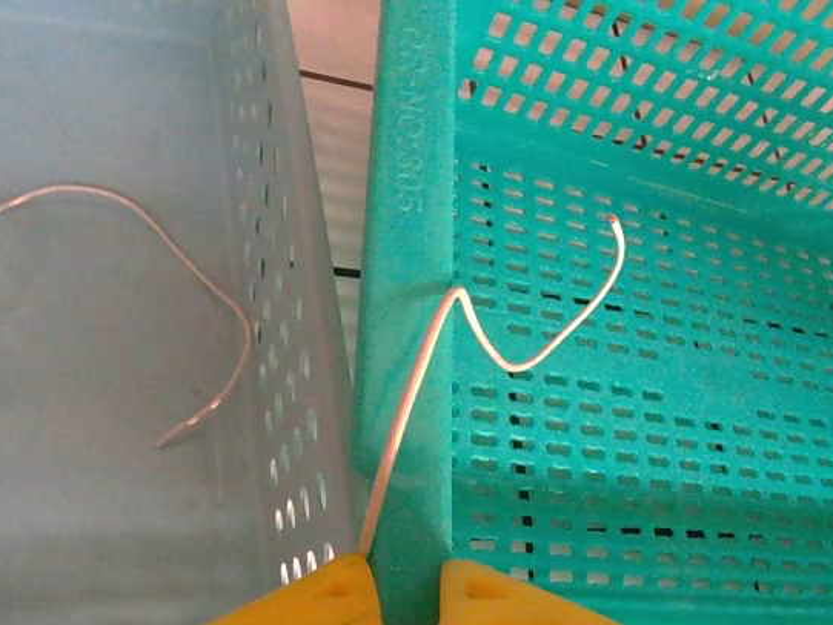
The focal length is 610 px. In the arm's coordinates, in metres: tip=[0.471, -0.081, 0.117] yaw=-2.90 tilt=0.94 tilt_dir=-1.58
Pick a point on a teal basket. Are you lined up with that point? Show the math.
Teal basket: at (637, 154)
Spot straight below the gripper: (396, 593)
Gap right in the image ≈ 0.143 m
Gap up in the image ≈ 0.203 m
Image right, in the arm's axes = (cos(yaw), sin(yaw)) = (cos(-2.90), sin(-2.90)) = (-0.971, -0.239)
Image up, in the arm's axes = (-sin(yaw), cos(yaw)) = (0.239, -0.971)
Move = gap right × image right + gap up × image up = 0.143 × (-0.971, -0.239) + 0.203 × (0.239, -0.971) = (-0.090, -0.231) m
Goal = tip + move = (0.471, -0.081) + (-0.090, -0.231) = (0.381, -0.312) m
Distance to move = √((-0.090)² + (-0.231)²) = 0.248 m
Lined up (within 0.02 m)? 0.248 ≥ 0.02, so no
